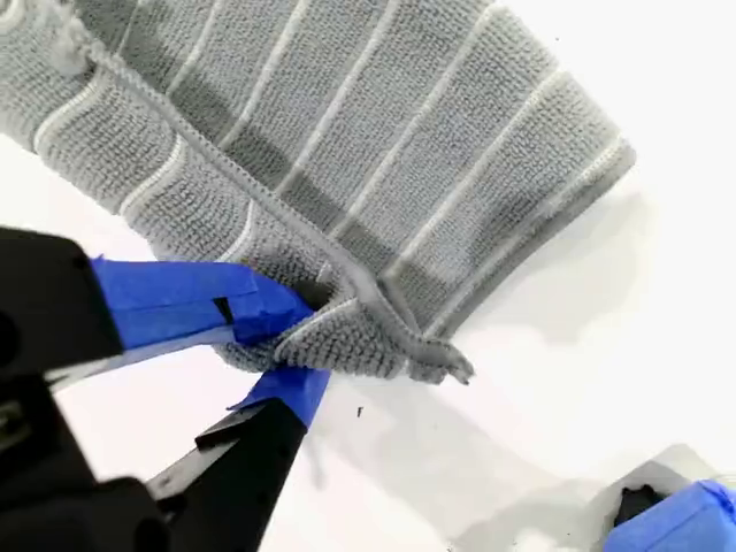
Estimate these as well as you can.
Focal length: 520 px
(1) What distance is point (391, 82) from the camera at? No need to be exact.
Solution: 14 cm
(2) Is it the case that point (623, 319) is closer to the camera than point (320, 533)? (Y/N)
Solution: Y
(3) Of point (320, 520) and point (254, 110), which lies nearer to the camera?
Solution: point (254, 110)
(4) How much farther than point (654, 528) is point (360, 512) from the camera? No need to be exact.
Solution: 7 cm
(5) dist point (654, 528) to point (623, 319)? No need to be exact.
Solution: 6 cm
